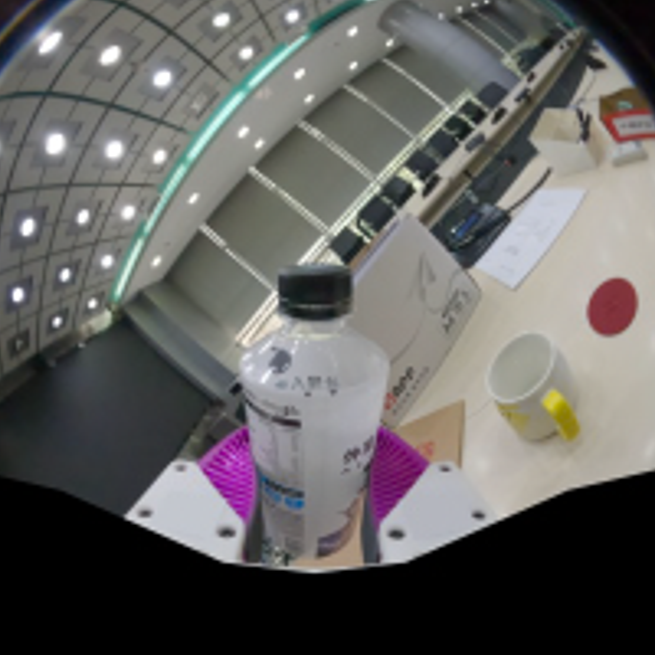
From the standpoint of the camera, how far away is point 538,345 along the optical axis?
0.755 ft

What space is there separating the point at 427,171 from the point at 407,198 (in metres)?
0.632

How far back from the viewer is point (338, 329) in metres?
0.094

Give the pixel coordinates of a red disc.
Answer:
(617, 299)

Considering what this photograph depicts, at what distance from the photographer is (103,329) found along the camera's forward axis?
3.424m

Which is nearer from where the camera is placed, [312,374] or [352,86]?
[312,374]

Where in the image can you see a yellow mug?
(532, 388)

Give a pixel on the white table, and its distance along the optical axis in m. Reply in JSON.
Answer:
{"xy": [555, 309], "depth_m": 0.307}

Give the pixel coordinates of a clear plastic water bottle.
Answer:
[306,407]

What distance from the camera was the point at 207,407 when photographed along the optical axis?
4.030 meters

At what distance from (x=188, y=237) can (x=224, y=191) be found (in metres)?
1.069

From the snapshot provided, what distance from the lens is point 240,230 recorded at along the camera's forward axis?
4905 millimetres

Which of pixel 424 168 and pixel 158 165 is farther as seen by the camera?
pixel 424 168

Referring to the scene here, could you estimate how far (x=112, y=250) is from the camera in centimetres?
266.6

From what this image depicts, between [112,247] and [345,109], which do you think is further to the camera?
[345,109]

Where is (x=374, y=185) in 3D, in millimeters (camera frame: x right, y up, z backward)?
(910, 2642, -4825)

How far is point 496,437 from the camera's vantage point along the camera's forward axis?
278 millimetres

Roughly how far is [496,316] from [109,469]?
3762 millimetres

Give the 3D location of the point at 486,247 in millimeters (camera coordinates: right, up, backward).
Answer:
(386, 188, -594)

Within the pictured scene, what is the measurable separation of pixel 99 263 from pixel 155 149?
5.015ft

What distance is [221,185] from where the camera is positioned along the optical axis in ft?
13.443
